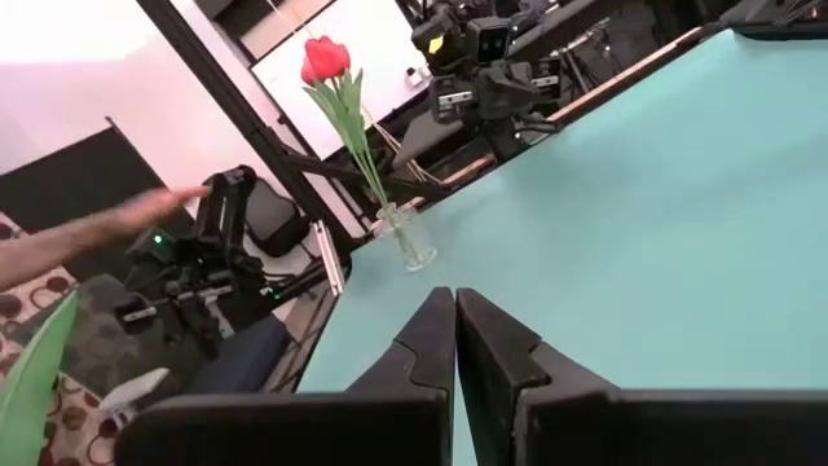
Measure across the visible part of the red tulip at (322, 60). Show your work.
True span ~ 6.2 cm
Endpoints: (304, 60), (349, 60)
Apparent span = 349 - 304 = 45 px
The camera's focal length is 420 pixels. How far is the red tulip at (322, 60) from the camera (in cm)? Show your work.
Depth = focal length * true span / apparent span = 420 * 6.2 / 45 = 57.9 cm
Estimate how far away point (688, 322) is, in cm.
27.8
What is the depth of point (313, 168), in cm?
76.0
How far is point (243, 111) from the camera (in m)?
0.721
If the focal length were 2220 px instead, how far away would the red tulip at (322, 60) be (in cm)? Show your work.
Depth = focal length * true span / apparent span = 2220 * 6.2 / 45 = 305.9 cm
